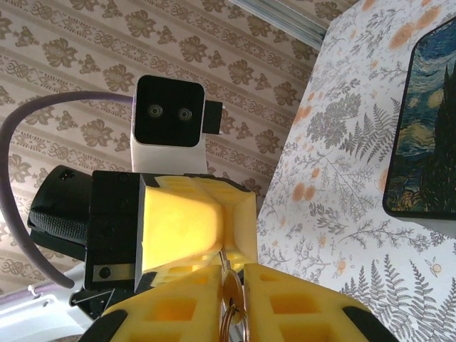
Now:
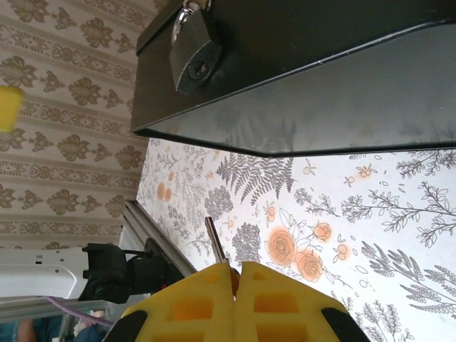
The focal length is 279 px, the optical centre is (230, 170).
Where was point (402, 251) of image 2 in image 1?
out of view
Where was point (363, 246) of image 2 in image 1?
out of view
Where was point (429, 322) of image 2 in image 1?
out of view
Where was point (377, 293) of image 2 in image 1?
out of view
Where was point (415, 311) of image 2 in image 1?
out of view
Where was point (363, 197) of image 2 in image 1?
out of view
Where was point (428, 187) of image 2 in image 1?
out of view
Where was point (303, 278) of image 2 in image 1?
out of view
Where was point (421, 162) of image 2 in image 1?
out of view
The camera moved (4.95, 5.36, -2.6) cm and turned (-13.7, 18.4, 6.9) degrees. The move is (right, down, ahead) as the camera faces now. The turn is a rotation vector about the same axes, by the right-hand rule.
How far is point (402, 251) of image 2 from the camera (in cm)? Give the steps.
In image 1: out of view, so can't triangulate
Estimated depth ≈ 21.4 cm
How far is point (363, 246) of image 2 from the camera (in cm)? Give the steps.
In image 1: out of view, so can't triangulate
Estimated depth ≈ 23.9 cm
